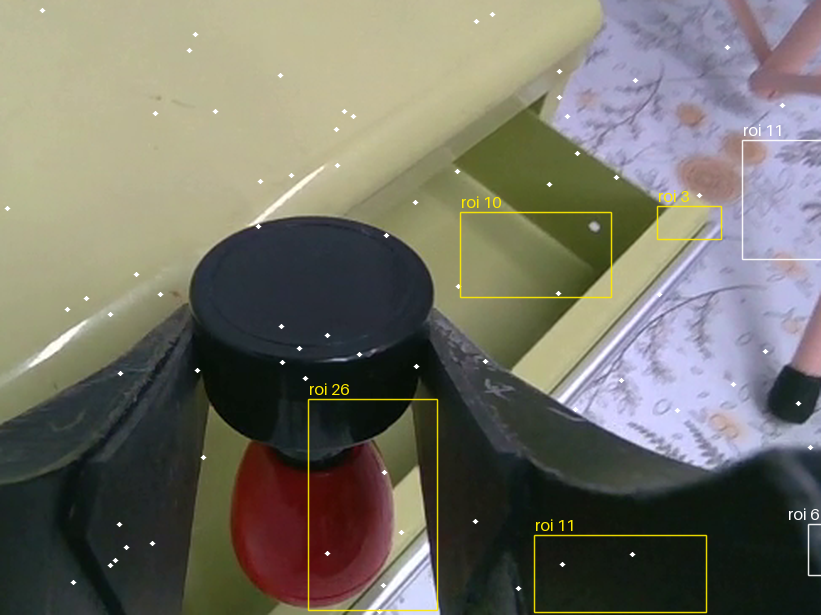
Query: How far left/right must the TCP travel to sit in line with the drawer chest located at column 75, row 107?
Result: The lateral shift required before the jaws line up with the drawer chest located at column 75, row 107 is 6.6 cm left.
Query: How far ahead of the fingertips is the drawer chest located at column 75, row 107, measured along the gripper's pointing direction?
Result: Only counting the approach direction, the drawer chest located at column 75, row 107 is forward of the fingertip plane by 7.4 cm.
